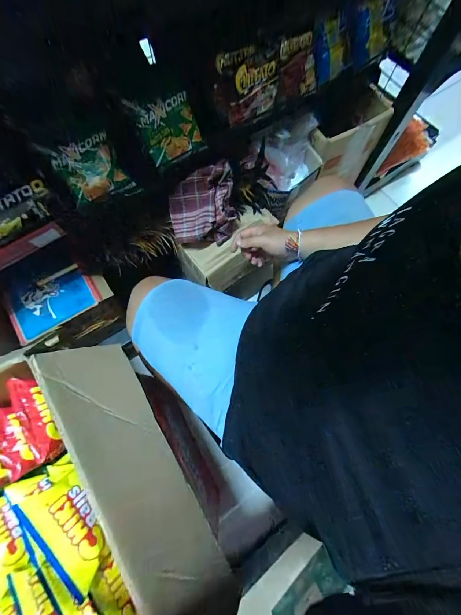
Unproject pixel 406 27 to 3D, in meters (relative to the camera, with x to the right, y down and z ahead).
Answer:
(0.418, -0.663, 0.621)

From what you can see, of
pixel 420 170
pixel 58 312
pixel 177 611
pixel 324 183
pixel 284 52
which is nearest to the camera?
pixel 177 611

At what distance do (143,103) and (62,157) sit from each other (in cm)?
17.8

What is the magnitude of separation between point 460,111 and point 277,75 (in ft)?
3.56

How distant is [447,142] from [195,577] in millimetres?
1685

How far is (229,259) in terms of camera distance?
65.3 cm

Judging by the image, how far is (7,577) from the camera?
398 millimetres

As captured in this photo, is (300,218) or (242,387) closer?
(242,387)

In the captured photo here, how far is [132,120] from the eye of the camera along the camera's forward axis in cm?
50.3

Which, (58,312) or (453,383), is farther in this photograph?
(58,312)

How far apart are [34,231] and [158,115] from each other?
1.030 feet

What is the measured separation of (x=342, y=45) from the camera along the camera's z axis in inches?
22.90

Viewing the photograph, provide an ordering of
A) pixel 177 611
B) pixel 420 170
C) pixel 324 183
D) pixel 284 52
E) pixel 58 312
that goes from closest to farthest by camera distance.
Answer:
pixel 177 611
pixel 284 52
pixel 58 312
pixel 324 183
pixel 420 170

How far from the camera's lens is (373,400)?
0.40 m

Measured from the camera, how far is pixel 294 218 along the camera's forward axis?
2.045 feet

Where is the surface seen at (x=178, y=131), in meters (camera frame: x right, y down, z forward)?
(-0.102, -0.344, 0.513)

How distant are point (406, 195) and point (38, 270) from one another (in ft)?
4.90

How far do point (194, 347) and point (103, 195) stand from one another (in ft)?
1.13

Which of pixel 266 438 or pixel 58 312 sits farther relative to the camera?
pixel 58 312

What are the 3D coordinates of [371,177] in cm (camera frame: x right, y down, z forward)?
(52.0, -48.0, 96.5)

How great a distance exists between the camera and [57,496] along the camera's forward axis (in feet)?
1.10

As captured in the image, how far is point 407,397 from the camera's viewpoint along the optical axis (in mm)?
379

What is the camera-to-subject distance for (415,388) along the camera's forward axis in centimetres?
37.7
